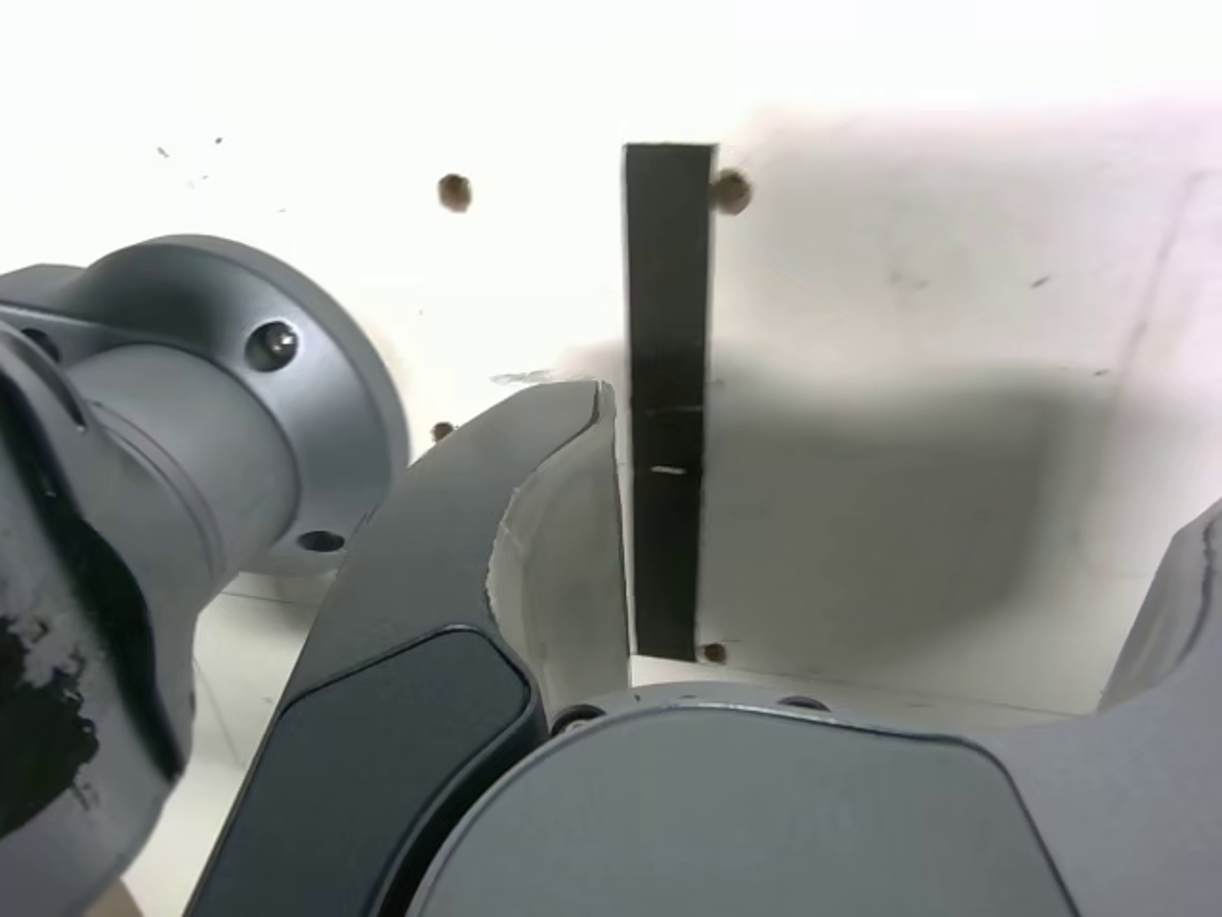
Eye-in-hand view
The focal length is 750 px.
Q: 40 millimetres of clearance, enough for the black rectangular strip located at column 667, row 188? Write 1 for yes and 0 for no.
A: 1
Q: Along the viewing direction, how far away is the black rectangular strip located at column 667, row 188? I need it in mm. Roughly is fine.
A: About 164 millimetres from the camera.
